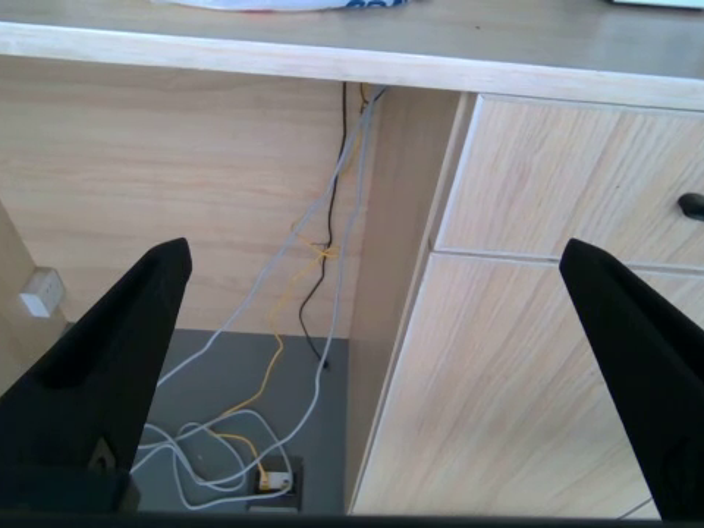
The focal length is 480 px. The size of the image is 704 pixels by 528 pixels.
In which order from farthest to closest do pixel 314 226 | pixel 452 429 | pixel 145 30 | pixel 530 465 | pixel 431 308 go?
pixel 314 226 → pixel 530 465 → pixel 452 429 → pixel 431 308 → pixel 145 30

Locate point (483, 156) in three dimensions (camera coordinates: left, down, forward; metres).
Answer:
(-0.080, -0.065, 0.307)

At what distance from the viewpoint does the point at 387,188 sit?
2.075 ft

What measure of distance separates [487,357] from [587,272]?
36.1 centimetres

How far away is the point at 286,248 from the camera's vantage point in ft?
3.464

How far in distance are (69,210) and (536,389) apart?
934mm

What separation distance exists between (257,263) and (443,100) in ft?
2.651

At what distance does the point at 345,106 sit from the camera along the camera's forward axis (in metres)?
0.812

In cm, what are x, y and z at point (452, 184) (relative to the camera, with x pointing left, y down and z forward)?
(-6.5, -5.1, 32.3)

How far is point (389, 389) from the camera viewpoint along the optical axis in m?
0.518

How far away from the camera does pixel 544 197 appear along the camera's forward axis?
329 mm

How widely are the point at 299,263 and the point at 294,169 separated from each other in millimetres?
241

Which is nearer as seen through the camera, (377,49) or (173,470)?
(377,49)

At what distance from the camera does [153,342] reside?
0.109 m

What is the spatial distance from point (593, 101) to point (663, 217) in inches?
4.43

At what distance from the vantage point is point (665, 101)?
28.0 centimetres

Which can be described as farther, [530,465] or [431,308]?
[530,465]

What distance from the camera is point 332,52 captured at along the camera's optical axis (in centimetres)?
26.3

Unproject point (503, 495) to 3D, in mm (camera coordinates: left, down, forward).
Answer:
(-222, 338, 727)

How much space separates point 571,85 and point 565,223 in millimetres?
103

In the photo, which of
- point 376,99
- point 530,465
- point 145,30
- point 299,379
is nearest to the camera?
point 145,30

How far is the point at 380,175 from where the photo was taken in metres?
0.731

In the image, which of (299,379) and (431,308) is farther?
(299,379)
